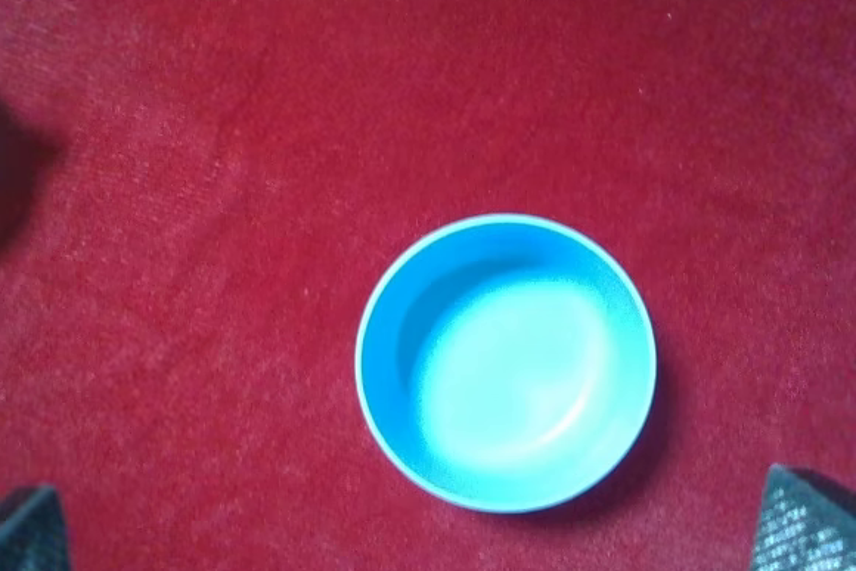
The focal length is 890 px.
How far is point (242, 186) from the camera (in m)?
0.398
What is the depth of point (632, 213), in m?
0.395
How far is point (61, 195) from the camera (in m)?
0.399
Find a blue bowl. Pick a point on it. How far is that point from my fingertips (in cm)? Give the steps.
Where the fingertips would meet: pixel (415, 541), depth ≈ 12.0 cm
Blue bowl: pixel (506, 351), depth ≈ 39.2 cm
Forward = object depth - fingertip depth = 39.2 - 12.0 = 27.2 cm
Right of the fingertips ≈ 5.1 cm
Down from the fingertips ≈ -1.4 cm
Total distance = sqrt(forward^2 + right^2 + down^2) = sqrt(27.2^2 + 5.1^2 + (-1.4)^2) = 27.7 cm
